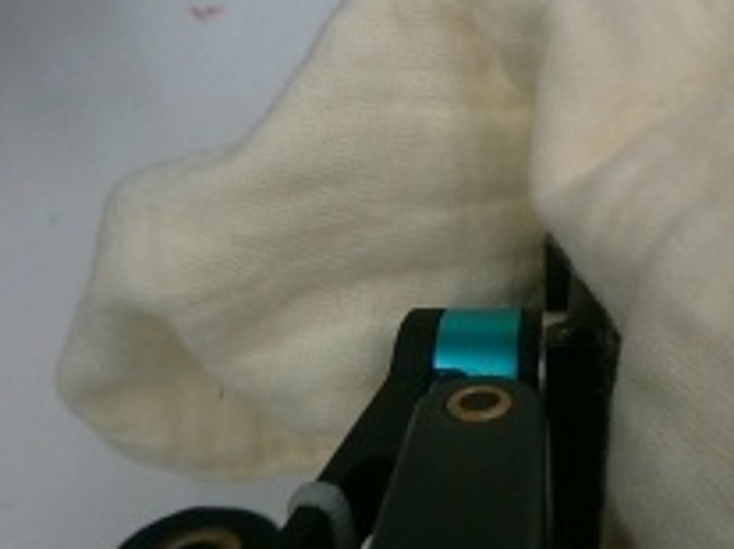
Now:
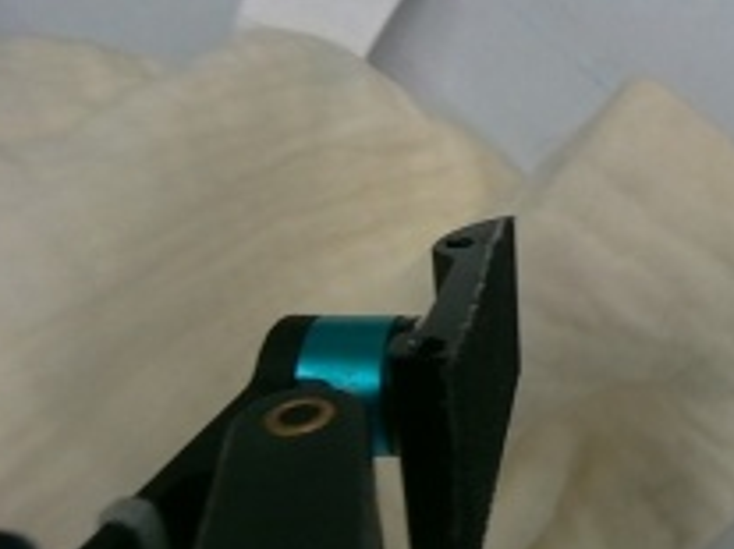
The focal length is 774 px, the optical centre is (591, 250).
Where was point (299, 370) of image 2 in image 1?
on the gripper
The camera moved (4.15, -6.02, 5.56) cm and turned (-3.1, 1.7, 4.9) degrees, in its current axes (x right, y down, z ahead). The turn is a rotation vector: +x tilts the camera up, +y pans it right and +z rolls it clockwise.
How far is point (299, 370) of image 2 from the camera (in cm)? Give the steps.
Match in image 1: it moves with the camera, so can't triangulate
Depth ~ 7.6 cm
